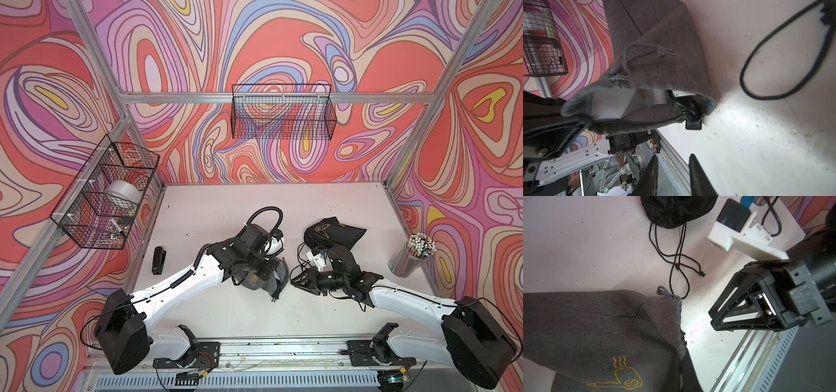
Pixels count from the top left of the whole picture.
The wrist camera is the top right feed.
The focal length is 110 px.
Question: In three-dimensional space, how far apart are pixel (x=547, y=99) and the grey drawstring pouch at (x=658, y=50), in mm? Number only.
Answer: 125

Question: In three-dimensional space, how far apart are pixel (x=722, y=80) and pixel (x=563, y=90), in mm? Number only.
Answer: 715

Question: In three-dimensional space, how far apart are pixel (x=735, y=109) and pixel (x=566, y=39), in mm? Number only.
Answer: 725

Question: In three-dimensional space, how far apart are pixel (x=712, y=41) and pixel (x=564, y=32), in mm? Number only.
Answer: 678

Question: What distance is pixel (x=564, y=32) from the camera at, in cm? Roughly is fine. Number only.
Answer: 49

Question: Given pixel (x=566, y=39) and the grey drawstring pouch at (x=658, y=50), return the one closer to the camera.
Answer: grey drawstring pouch at (x=658, y=50)

